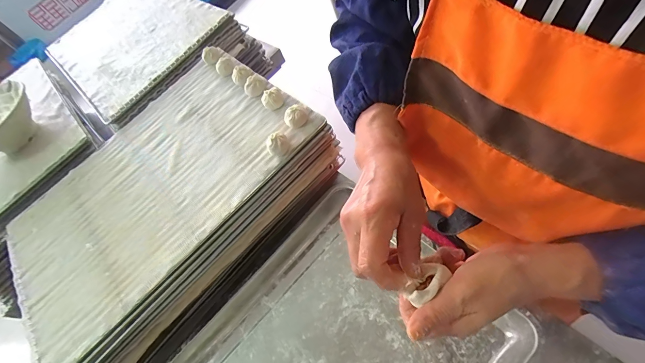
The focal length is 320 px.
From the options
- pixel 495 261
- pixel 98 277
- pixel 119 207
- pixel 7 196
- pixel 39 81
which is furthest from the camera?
pixel 39 81

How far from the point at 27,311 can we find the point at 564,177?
776 millimetres

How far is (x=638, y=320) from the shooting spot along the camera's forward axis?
0.212 metres

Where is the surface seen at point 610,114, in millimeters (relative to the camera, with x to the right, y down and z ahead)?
(163, -38, 181)

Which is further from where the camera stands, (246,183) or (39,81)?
(39,81)

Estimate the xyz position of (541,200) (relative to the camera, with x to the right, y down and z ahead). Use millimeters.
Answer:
(175, 15, 255)

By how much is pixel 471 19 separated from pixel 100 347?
0.621m

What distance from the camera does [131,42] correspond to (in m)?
0.886

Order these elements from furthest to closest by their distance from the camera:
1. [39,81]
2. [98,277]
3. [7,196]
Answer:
[39,81]
[7,196]
[98,277]

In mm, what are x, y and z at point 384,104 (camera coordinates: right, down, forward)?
(63, -78, 324)

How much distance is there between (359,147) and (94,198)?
22.23 inches

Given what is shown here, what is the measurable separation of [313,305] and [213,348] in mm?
195

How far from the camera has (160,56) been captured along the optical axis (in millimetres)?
793

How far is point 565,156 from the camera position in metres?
0.213

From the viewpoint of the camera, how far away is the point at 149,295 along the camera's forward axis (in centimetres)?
49.4

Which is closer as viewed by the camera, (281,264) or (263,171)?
(263,171)

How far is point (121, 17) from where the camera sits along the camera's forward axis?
0.951 meters

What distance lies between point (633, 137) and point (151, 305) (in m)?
0.590

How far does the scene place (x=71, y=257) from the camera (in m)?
0.571

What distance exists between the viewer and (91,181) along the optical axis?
64.0 centimetres

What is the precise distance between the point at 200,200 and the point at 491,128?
0.464 meters

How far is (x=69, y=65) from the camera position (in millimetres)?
890

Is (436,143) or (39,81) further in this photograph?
(39,81)
